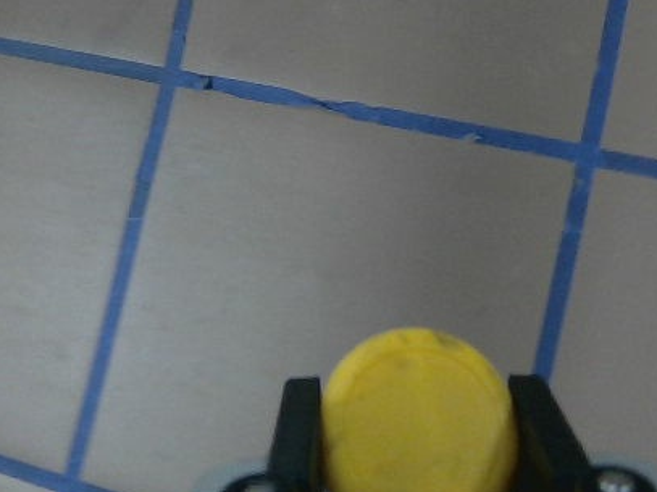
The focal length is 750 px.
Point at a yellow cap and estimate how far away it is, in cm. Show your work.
Position in the image: (417, 407)
Opposite edges: (325, 434), (515, 434)
Apparent span = 515 − 325 = 190 px
Physical span ≈ 3.4 cm
Depth = focal length × physical span / apparent span = 750 × 3.4 / 190 = 13.4 cm
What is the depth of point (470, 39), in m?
0.407
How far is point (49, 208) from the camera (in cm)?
44.5
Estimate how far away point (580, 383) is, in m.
0.383
